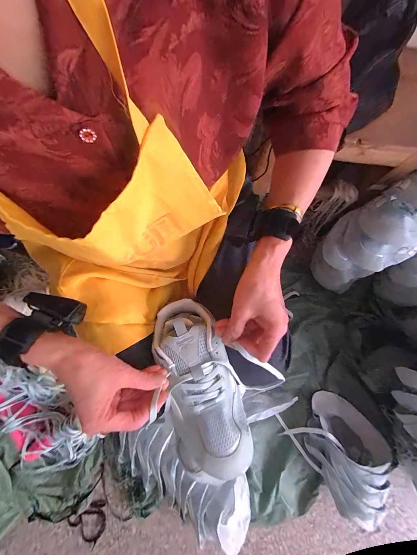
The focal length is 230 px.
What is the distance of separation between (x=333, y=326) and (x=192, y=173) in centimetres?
73.3

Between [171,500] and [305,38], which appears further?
[171,500]

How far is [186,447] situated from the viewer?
329 millimetres

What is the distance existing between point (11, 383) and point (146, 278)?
0.56 m

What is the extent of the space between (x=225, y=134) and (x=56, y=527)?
1.04 meters

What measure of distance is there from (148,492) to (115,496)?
11.7 centimetres

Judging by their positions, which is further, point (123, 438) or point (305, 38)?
point (123, 438)

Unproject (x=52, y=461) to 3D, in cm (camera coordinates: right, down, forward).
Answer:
(-44.5, 52.6, 65.2)

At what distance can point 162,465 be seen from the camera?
575 mm

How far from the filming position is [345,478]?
0.59 meters

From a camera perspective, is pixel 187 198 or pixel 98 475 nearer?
pixel 187 198

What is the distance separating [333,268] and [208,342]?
476 mm

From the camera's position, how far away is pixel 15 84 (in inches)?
5.36

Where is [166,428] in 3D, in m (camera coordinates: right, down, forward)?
(-0.104, 0.377, 0.571)

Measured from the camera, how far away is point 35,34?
126mm

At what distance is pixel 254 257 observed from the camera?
273 millimetres

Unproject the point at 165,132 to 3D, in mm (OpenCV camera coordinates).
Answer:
(-36, -121, 191)

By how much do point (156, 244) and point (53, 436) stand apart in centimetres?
65.2

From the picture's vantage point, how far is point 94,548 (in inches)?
25.21

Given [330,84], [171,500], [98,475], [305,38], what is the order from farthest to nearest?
[98,475]
[171,500]
[330,84]
[305,38]

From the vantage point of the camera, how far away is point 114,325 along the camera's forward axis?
1.126 feet

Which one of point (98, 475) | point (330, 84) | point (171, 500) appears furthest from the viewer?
point (98, 475)

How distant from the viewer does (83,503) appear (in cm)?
63.3
